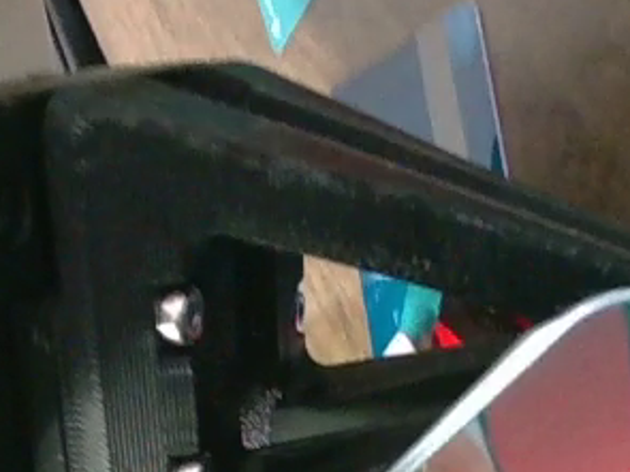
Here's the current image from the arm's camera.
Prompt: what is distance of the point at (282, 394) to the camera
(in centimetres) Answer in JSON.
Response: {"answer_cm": 12.4}

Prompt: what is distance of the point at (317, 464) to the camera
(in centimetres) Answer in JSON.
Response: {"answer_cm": 10.8}

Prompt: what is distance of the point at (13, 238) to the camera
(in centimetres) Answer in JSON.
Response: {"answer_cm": 8.4}

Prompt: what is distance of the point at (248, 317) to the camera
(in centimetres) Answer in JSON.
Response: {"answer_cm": 11.7}

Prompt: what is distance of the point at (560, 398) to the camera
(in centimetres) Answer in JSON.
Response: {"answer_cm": 8.9}

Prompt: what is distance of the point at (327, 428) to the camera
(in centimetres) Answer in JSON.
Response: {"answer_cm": 11.7}

